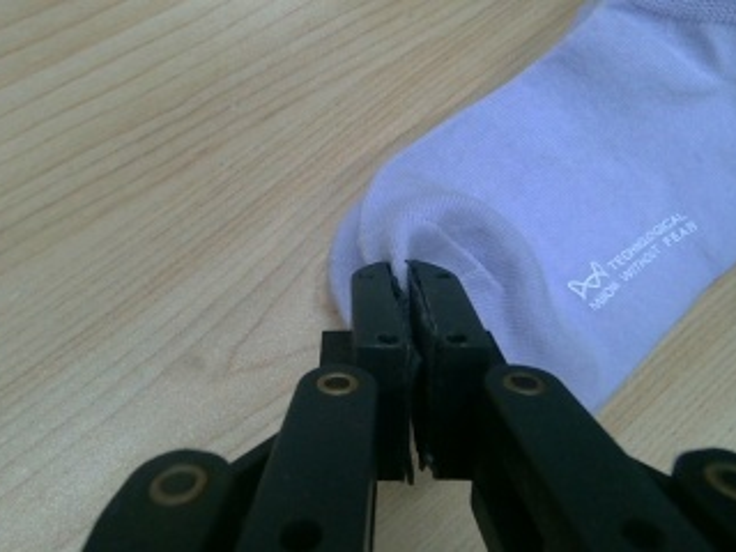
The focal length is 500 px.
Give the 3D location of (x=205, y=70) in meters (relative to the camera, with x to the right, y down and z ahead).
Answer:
(-0.050, -0.064, 0.151)

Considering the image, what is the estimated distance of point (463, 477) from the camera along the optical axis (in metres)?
0.081

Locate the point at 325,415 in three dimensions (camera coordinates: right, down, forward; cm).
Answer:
(-0.6, 1.8, 6.6)

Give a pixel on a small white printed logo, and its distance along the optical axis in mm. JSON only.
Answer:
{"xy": [633, 258], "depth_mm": 134}

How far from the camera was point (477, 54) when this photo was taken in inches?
6.55

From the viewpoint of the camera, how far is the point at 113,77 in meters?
0.146

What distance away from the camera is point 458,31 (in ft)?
0.554

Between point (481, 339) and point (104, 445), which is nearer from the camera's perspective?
point (481, 339)

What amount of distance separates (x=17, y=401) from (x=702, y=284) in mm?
177

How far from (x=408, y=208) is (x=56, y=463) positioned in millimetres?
101

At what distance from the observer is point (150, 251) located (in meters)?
0.130

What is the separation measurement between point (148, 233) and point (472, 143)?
94mm

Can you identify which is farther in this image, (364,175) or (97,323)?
(364,175)

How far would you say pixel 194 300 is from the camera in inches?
4.99

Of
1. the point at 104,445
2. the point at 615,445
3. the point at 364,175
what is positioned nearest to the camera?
the point at 615,445

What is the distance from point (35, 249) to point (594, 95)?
169 mm

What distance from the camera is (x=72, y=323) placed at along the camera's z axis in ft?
0.396

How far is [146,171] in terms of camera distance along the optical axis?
0.450ft
